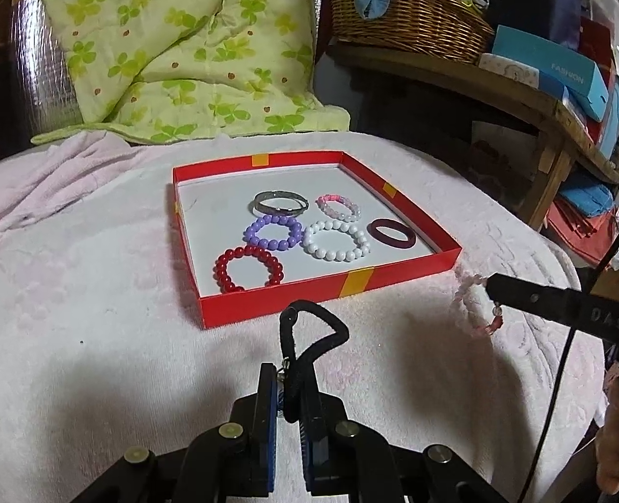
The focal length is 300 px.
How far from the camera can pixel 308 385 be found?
0.319ft

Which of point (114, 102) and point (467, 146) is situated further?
point (467, 146)

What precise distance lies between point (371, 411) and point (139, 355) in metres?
0.17

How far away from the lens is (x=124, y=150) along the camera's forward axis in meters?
0.48

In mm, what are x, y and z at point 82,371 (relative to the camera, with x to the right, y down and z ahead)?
(-168, 84, 164)

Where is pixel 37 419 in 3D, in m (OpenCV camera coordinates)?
(-0.193, 0.112, 0.121)

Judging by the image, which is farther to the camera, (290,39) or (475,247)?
(290,39)

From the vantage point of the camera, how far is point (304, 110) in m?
0.73

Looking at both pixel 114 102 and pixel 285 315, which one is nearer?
pixel 285 315

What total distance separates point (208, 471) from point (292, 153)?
43.8cm

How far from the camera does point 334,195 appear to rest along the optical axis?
37.8cm

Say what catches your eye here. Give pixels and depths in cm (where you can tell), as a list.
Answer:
- black cord bracelet (315, 333)
- silver bangle (281, 203)
- green floral quilt (184, 45): 66.6 cm
- red shallow box (400, 271): 26.3 cm
- pink bead bracelet (337, 206)
- dark maroon bangle (391, 235)

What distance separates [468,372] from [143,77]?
0.93 m

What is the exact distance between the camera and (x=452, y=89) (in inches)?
22.26

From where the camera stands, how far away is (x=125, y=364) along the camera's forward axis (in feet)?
0.58

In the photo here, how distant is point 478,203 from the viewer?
489 mm

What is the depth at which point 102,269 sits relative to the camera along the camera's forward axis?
0.25 meters

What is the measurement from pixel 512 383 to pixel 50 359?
38.7 centimetres
